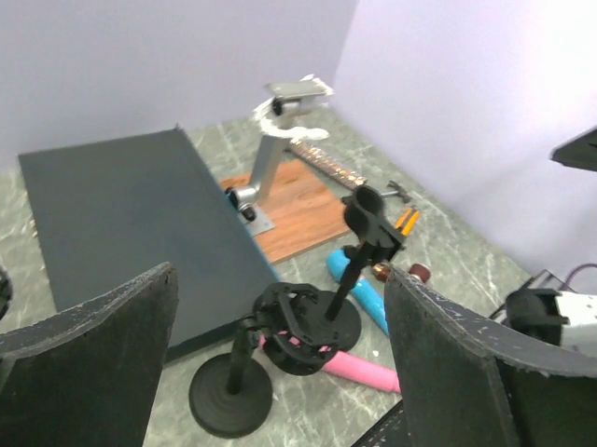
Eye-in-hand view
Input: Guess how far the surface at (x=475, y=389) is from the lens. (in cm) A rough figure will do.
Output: 7 cm or so.
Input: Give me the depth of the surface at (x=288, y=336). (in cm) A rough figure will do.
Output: Somewhere near 41 cm.
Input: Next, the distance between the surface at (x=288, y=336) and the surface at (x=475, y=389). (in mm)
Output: Around 351 mm.
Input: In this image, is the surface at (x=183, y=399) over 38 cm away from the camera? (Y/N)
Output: Y
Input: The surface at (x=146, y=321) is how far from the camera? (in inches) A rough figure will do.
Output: Estimated at 5 in.
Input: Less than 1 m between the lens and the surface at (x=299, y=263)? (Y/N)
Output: Y
